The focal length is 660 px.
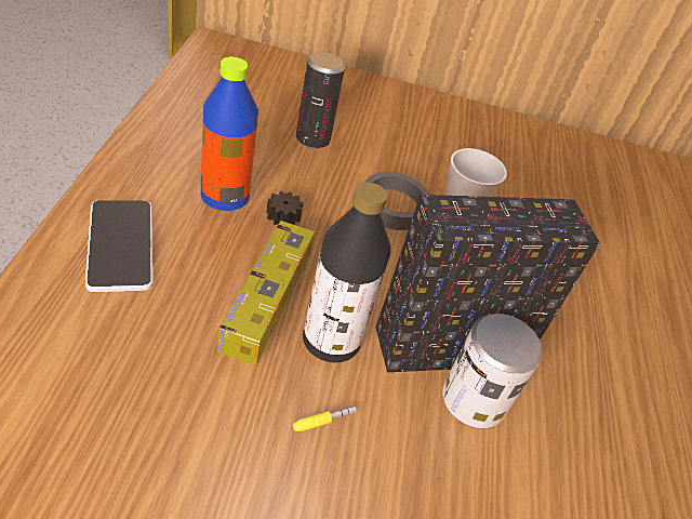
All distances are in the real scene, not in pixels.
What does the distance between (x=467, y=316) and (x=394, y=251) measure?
21.3 cm

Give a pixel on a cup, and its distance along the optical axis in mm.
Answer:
(475, 170), 955 mm

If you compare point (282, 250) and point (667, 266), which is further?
point (667, 266)

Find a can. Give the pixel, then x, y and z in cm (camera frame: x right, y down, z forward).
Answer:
(319,100), at (-3.7, -22.4, 93.3)

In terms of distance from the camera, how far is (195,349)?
709 mm

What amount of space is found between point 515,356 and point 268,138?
20.84 inches

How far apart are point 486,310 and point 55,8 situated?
243.8 centimetres

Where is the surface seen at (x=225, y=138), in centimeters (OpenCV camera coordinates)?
(-14.2, -14.2, 78.8)

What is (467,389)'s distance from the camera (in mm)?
668

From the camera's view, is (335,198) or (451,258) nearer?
(451,258)

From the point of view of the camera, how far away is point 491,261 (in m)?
0.622

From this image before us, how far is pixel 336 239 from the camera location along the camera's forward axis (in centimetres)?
62.5

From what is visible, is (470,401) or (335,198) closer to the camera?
(470,401)

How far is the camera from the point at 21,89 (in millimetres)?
2149

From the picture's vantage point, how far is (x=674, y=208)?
3.496 ft

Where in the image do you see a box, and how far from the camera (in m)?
[478,273], 0.632 m

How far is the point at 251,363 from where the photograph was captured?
0.708 m

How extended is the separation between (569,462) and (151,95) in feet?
2.535

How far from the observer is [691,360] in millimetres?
829

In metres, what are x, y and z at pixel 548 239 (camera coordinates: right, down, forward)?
(0.191, -0.019, 0.618)
